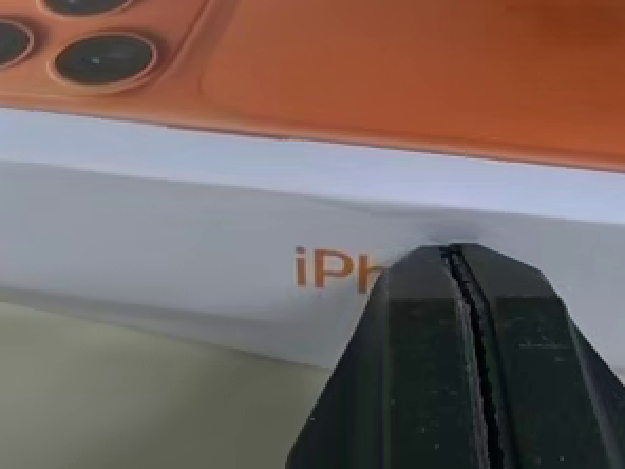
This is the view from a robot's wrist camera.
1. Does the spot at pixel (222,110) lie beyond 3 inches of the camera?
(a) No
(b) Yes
(b)
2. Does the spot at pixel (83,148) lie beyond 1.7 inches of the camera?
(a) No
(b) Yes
(b)
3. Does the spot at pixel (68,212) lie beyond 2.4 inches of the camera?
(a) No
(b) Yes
(b)
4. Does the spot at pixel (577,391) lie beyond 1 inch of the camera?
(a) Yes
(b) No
(a)
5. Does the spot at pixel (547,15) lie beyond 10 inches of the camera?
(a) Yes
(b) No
(b)
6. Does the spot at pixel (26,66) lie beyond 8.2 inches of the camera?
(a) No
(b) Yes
(a)
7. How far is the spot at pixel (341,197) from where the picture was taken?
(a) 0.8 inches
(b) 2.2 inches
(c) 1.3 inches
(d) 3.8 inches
(d)
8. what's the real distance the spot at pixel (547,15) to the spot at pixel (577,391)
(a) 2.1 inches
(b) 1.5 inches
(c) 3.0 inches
(c)
